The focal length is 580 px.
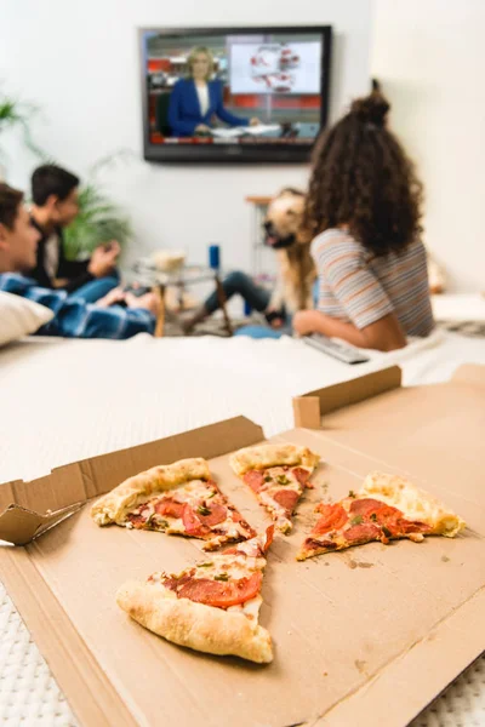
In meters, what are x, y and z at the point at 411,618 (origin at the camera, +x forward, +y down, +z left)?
(0.51, 0.23, -0.15)

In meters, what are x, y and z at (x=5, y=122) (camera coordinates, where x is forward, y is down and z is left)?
(4.03, -1.67, 1.64)

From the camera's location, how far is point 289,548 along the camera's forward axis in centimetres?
62

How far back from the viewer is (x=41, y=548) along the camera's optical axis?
0.61 m

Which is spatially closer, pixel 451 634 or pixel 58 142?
pixel 451 634

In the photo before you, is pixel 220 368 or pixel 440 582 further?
pixel 220 368

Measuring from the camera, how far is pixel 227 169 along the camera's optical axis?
4.12 metres

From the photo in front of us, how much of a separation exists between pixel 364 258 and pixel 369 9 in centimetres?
305

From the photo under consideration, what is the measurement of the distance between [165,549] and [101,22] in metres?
4.20

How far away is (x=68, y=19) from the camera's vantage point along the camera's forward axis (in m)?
3.90

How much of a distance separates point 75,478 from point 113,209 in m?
3.82

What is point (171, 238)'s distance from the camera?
4.29m

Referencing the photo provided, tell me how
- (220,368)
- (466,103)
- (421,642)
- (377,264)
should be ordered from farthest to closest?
(466,103)
(377,264)
(220,368)
(421,642)

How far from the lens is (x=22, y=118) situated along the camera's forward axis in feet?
13.3

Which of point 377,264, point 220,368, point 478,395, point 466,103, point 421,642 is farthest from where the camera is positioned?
point 466,103

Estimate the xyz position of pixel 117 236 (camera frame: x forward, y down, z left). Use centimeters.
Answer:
(422, -92, 91)

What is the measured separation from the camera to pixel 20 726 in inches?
17.0

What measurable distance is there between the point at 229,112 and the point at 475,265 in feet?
6.65

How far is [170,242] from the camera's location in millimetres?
4301

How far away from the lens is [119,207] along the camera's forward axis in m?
4.24

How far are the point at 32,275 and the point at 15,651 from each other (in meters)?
2.75

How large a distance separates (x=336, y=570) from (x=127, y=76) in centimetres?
412

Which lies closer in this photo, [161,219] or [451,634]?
[451,634]
